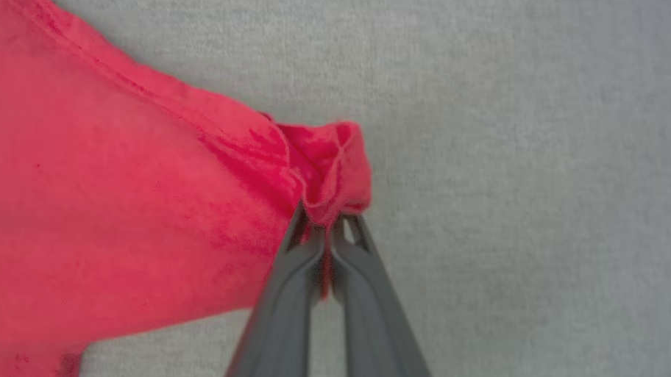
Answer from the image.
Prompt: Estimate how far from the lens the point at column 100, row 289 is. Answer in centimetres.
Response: 16.5 centimetres

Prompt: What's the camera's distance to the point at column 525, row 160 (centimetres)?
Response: 18.9 centimetres

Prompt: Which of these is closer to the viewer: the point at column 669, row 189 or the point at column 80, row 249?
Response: The point at column 80, row 249

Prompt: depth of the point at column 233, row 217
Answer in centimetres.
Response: 16.9 centimetres

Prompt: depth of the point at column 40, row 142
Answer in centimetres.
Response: 16.9 centimetres

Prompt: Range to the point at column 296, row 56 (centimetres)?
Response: 18.5 centimetres

